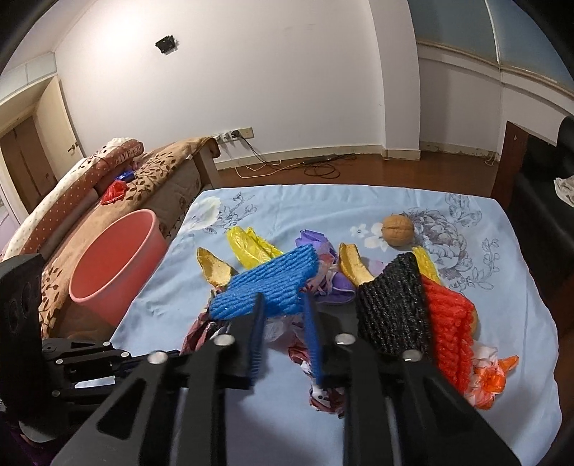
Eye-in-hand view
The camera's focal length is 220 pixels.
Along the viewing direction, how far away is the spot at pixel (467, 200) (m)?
0.244 m from the camera.
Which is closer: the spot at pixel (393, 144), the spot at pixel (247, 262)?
The spot at pixel (247, 262), I think.
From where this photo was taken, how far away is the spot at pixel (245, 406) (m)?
0.144 m.
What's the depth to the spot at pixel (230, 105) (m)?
Close to 1.403 m.
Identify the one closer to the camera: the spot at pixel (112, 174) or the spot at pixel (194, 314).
Going with the spot at pixel (194, 314).
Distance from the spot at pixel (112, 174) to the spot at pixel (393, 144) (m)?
1.688 m or so.
